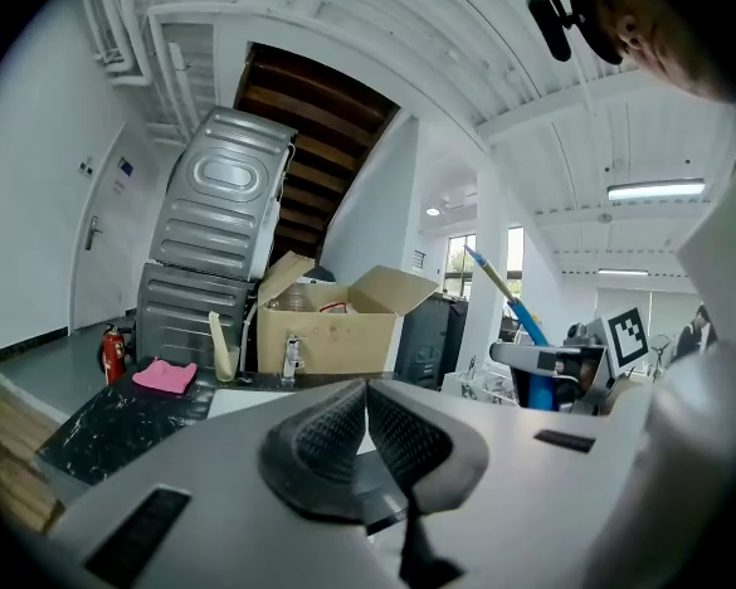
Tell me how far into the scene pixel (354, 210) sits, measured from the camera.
188 cm.
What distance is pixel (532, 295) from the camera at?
449 cm.
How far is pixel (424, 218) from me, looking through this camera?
469 cm.
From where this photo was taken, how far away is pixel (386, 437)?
9 cm.
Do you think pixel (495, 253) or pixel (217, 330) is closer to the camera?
Pixel (217, 330).
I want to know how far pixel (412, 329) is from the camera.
131 cm.
